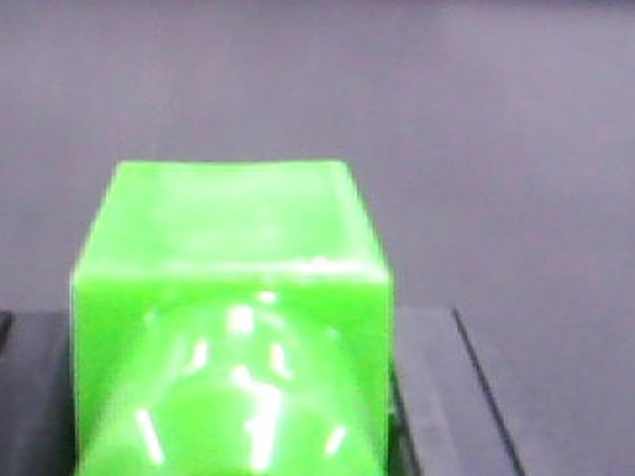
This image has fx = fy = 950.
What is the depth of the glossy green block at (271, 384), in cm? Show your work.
Actual size ~ 3.0 cm
Endpoints: (76, 384), (388, 384)
Size in pixels = 388 - 76 = 312 px
Distance = focal length * actual size / size in pixels = 950 * 3.0 / 312 = 9.1 cm
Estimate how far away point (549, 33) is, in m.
0.826
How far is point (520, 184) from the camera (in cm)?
61.1
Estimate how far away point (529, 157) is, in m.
0.642
